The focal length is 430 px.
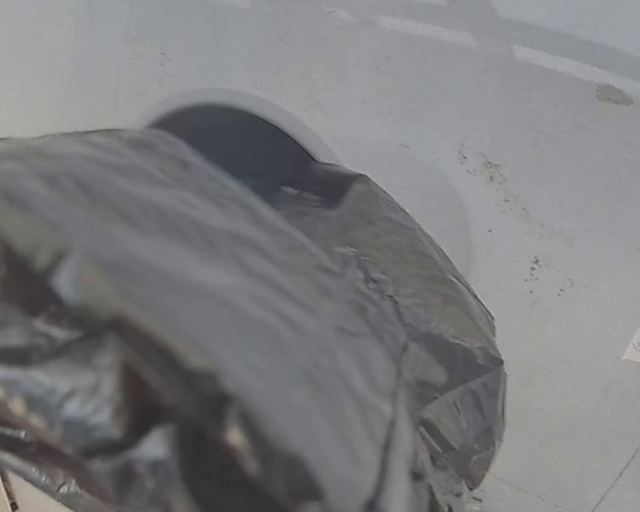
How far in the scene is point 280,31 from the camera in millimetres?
443

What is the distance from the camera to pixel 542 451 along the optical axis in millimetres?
370

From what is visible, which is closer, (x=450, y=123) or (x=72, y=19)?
(x=450, y=123)

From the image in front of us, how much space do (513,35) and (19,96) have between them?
914mm

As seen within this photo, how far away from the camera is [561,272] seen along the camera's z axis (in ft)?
1.110

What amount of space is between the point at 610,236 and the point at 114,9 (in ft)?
2.329

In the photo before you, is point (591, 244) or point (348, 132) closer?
point (591, 244)

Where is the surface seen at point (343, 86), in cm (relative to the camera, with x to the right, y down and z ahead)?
(2.1, -16.8, 41.7)

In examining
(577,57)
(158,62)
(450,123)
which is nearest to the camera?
(577,57)

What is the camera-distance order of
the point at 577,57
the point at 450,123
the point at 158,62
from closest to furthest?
1. the point at 577,57
2. the point at 450,123
3. the point at 158,62

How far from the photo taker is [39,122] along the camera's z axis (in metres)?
0.745

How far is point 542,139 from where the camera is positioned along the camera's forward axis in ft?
1.077

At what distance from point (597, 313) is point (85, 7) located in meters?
0.830

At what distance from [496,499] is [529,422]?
0.109 meters

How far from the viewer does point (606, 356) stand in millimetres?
327

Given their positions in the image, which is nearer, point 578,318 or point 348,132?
point 578,318

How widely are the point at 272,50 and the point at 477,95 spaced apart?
0.753ft

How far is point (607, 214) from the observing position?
0.310m

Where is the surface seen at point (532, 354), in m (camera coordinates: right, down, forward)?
(0.196, 0.090, 0.363)

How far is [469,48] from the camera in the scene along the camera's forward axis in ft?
1.135

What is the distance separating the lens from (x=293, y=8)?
16.95 inches

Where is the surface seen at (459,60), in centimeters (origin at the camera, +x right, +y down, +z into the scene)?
(11.9, -17.4, 35.3)

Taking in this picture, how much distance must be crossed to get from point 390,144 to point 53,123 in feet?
2.123
